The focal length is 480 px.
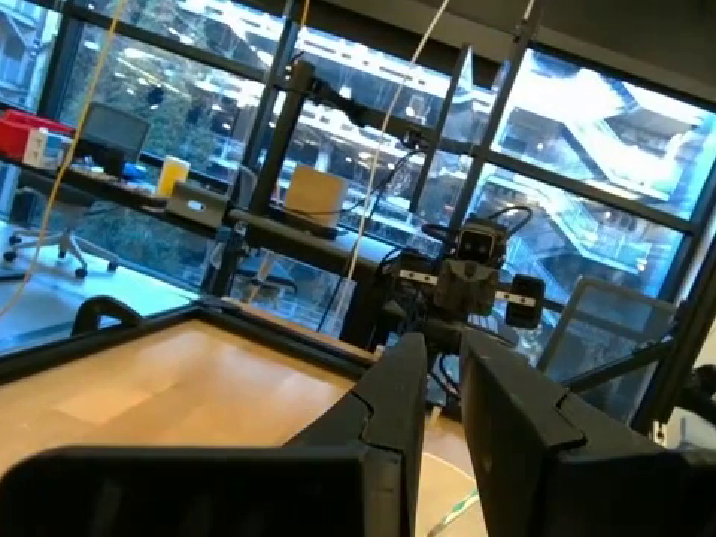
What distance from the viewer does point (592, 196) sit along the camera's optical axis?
3.24 meters

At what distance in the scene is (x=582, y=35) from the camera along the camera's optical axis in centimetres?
307.3

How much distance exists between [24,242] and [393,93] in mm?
2693

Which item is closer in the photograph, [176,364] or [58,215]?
[176,364]

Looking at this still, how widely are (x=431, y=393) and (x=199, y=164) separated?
3.32 meters

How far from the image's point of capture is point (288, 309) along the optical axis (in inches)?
126.10

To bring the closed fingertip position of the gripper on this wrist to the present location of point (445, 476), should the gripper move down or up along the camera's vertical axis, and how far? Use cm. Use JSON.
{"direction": "down", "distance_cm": 22.9}

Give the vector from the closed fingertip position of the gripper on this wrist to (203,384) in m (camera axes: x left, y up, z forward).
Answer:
(0.206, -0.121, 0.495)

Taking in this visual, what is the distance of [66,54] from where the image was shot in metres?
3.72

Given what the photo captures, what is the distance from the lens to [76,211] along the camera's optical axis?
347.7 centimetres

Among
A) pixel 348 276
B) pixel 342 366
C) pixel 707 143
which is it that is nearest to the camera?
pixel 342 366

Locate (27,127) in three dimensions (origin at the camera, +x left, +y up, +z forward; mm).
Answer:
(1436, 615, 2222)

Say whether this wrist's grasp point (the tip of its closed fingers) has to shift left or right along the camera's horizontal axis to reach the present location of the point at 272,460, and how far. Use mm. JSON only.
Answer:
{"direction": "left", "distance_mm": 25}

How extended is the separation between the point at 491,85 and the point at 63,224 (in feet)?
10.32

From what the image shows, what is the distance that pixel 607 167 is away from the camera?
3.22 m

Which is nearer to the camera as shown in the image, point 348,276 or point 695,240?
point 348,276

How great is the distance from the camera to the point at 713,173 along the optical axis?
121.56 inches

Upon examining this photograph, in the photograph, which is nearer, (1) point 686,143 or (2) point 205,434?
(2) point 205,434

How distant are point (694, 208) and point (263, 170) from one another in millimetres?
3193

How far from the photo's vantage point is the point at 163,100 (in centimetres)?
368.6

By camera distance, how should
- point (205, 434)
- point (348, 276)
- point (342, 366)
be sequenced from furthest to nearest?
point (348, 276) > point (342, 366) > point (205, 434)

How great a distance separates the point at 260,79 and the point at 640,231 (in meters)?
2.91

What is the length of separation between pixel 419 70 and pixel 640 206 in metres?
1.79

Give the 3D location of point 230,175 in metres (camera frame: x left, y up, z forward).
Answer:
(0.931, 0.686, 3.650)

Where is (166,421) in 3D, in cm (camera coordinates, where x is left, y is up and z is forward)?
(19.2, -15.4, 49.9)

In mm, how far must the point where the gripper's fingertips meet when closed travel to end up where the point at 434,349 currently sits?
645

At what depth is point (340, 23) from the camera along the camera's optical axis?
3.38 meters
